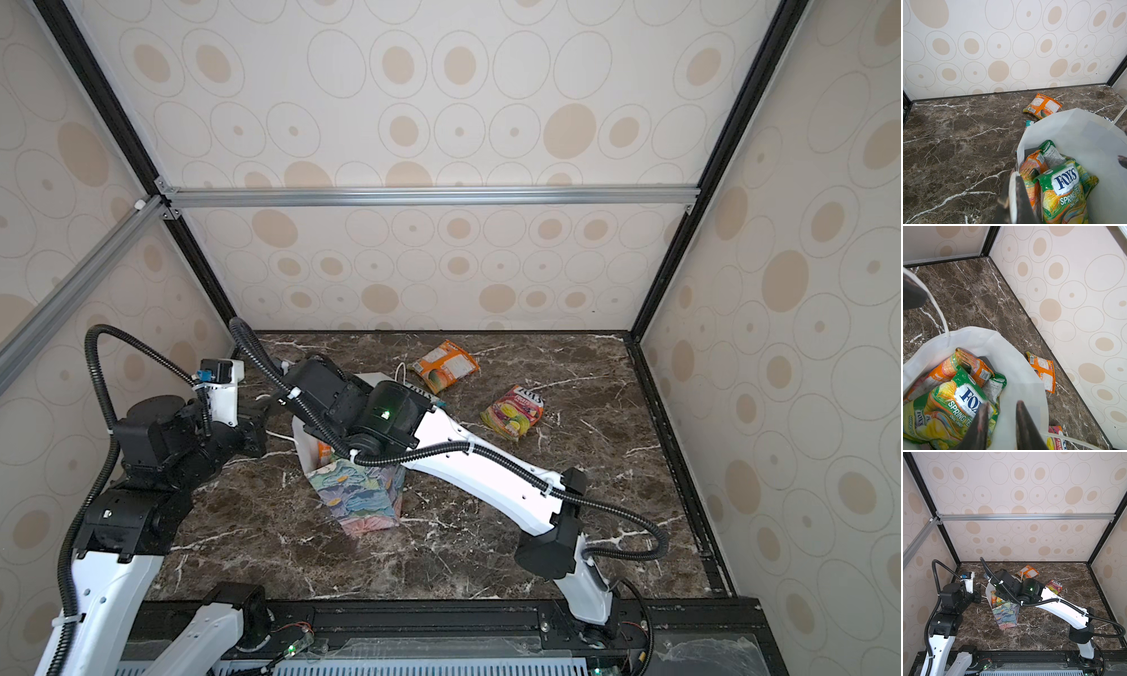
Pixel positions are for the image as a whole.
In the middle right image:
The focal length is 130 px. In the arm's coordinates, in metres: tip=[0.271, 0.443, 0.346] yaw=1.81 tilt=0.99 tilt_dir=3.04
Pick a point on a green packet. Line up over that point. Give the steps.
Green packet: at (947, 400)
Going straight down, the gripper lands at: (960, 403)
Offset right in the picture ~ -0.021 m
Offset up in the picture ~ 0.005 m
Picture right, in the arm's axes = (cos(yaw), sin(yaw)) = (cos(1.81), sin(1.81)) = (-0.237, 0.972)
Picture up, in the arm's axes = (-sin(yaw), cos(yaw)) = (-0.972, -0.237)
Move = offset right * picture right + offset up * picture up = -0.021 * (-0.237, 0.972) + 0.005 * (-0.972, -0.237) = (0.000, -0.022) m
Goal = tip + move = (0.271, 0.443) + (0.000, -0.022) = (0.271, 0.421) m
Length of the move = sqrt(0.000**2 + (-0.022)**2) = 0.022 m
Lined up to begin with (within 0.02 m)? 0.022 >= 0.02, so no
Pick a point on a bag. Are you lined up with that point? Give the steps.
Bag: at (1023, 365)
Going straight down, the gripper lands at: (960, 403)
Offset right in the picture ~ 0.098 m
Offset up in the picture ~ 0.060 m
Picture right, in the arm's axes = (cos(yaw), sin(yaw)) = (cos(1.81), sin(1.81)) = (-0.237, 0.972)
Picture up, in the arm's axes = (-sin(yaw), cos(yaw)) = (-0.972, -0.237)
Move = offset right * picture right + offset up * picture up = 0.098 * (-0.237, 0.972) + 0.060 * (-0.972, -0.237) = (-0.082, 0.081) m
Goal = tip + move = (0.271, 0.443) + (-0.082, 0.081) = (0.189, 0.524) m
Length of the move = sqrt((-0.082)**2 + 0.081**2) = 0.115 m
Lined up (within 0.02 m)? 0.115 >= 0.02, so no
